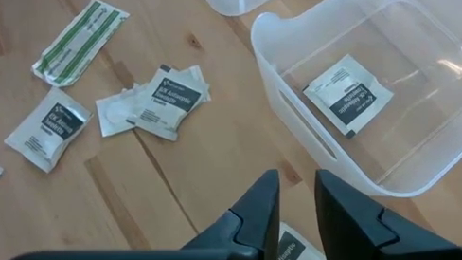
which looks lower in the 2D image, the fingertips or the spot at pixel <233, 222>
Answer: the spot at pixel <233, 222>
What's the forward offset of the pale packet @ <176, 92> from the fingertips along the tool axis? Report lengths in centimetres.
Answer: 15.8
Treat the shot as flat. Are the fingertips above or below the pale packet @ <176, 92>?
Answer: below
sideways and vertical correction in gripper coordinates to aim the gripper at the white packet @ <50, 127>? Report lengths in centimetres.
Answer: 19.1 left, 2.6 down
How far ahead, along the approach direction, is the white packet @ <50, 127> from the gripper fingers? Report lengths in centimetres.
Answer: 13.6
